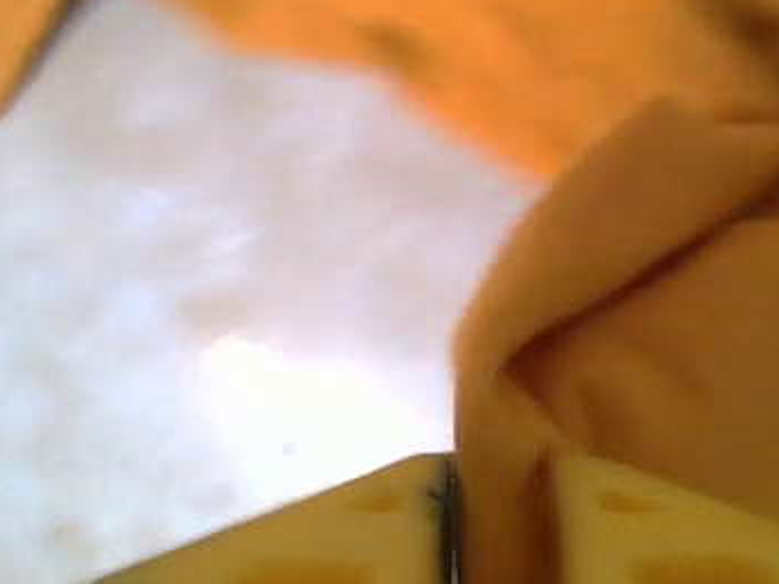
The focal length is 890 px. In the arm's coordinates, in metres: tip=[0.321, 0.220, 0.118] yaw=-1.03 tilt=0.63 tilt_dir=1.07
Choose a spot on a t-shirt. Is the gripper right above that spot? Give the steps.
T-shirt: pixel (679, 290)
Where the gripper would land: (504, 498)
Error right in the picture ≈ 0.009 m
Error up in the picture ≈ 0.018 m
Picture right, in the arm's axes = (cos(yaw), sin(yaw)) = (cos(-1.03), sin(-1.03)) = (0.515, -0.857)
Picture up, in the arm's axes = (-sin(yaw), cos(yaw)) = (0.857, 0.515)
Move = error right × picture right + error up × picture up = 0.009 × (0.515, -0.857) + 0.018 × (0.857, 0.515) = (0.020, 0.002) m
Target = tip + move = (0.321, 0.220) + (0.020, 0.002) = (0.341, 0.222) m
Length of the move = √(0.020² + 0.002²) = 0.02010 m
Lined up (within 0.02 m)? 0.02010 ≥ 0.02, so no
